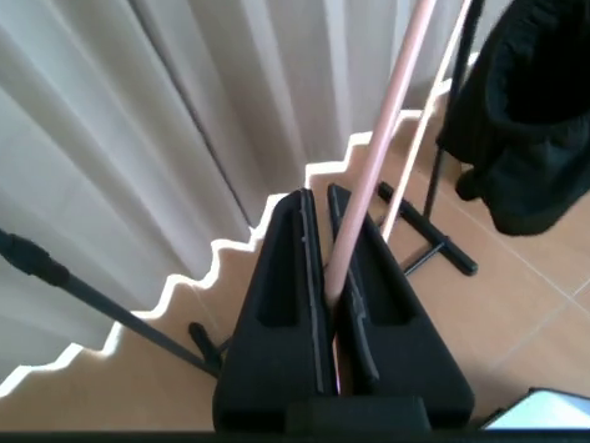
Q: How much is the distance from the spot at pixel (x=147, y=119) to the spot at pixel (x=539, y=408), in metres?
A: Around 0.970 metres, point to point.
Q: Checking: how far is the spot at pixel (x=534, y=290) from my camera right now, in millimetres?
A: Its depth is about 1138 millimetres.
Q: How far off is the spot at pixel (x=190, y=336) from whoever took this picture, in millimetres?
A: 1223 millimetres.
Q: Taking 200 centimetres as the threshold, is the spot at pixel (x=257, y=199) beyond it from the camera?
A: no
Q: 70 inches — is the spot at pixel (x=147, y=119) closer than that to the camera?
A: yes
